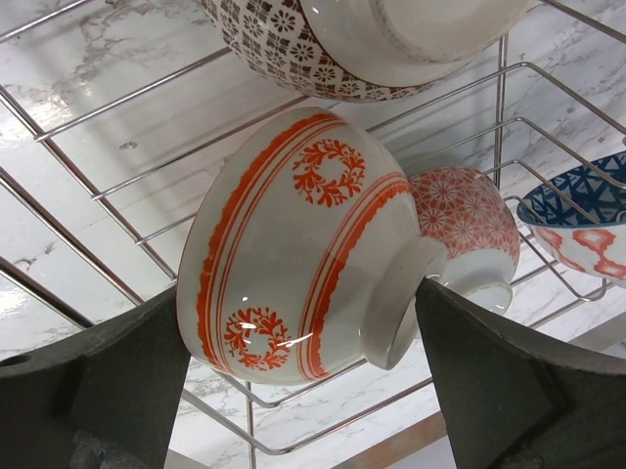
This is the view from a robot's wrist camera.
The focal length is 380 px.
[request] does the gripper need to shift left to line up with the blue patterned bowl seen at (590, 246)
Return JSON.
[reply] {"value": false}
[request] how much left or right till im lined up with the rack seen at (42, 136)
In mm, please. Return JSON. Positive means right.
[reply] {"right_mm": -109}
[request] How far is the blue patterned bowl seen at (590, 246) from where the picture was taken in mm? Return JSON.
[reply] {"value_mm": 203}
